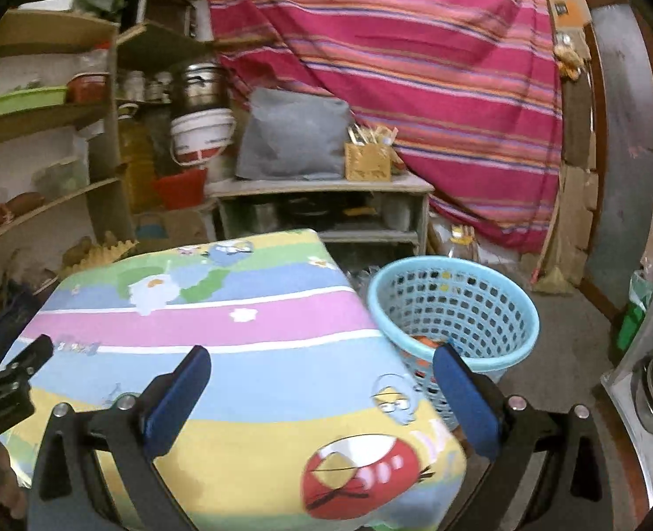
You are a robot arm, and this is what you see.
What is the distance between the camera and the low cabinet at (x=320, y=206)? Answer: 102.0 cm.
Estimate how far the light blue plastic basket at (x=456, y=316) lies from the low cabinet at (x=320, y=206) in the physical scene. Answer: 69.4 cm.
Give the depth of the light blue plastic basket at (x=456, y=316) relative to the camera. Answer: 46.9 cm.
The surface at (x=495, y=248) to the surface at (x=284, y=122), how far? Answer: 136.2 cm.
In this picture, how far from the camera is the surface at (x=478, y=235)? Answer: 134.5 cm.
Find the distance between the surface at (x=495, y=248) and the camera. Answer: 141.4 cm.
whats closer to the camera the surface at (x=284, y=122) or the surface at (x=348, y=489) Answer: The surface at (x=348, y=489).
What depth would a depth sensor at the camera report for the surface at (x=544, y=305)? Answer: 108.5 cm.
